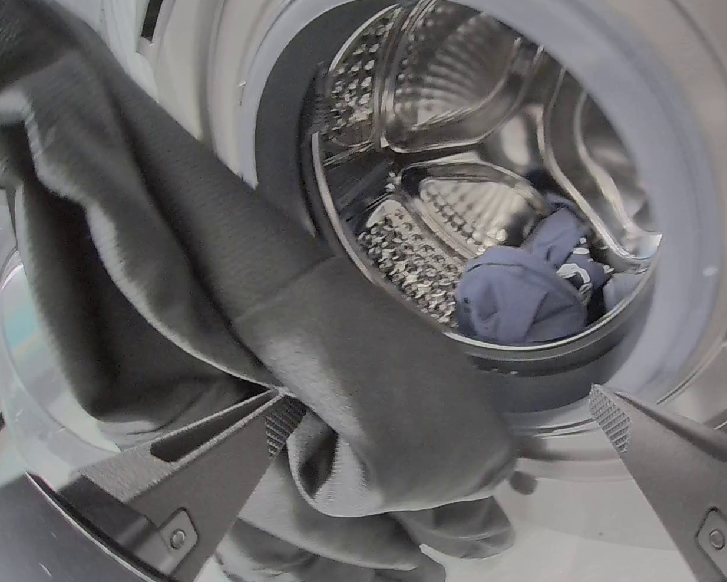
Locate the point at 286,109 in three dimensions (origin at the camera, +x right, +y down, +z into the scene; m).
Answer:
(-0.063, -0.131, 0.205)

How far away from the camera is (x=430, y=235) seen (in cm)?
52.7

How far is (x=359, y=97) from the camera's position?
41.7cm

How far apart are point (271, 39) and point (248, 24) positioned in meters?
0.04

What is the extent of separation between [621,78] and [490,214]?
447 mm

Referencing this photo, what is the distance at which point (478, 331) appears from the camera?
31.9cm

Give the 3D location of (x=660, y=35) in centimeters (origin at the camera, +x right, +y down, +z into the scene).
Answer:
(7.9, -6.9, 3.9)

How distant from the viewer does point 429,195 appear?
1.682 ft

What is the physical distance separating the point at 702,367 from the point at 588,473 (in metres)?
0.15

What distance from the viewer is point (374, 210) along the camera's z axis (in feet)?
1.66

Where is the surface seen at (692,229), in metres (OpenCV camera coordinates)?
(0.104, -0.015, 0.060)

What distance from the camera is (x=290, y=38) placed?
0.13 metres

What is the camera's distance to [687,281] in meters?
0.07

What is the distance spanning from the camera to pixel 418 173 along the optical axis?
489 millimetres

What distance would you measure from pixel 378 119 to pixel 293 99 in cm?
30.7

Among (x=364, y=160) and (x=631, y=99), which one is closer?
(x=631, y=99)

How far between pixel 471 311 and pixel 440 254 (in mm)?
214

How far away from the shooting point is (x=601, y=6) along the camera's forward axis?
4.4 centimetres

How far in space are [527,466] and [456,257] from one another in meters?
0.36

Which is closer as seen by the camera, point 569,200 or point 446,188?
point 569,200

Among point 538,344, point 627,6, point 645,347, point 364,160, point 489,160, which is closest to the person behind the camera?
point 627,6

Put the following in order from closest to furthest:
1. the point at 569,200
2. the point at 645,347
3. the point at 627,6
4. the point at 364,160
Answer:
the point at 627,6
the point at 645,347
the point at 569,200
the point at 364,160
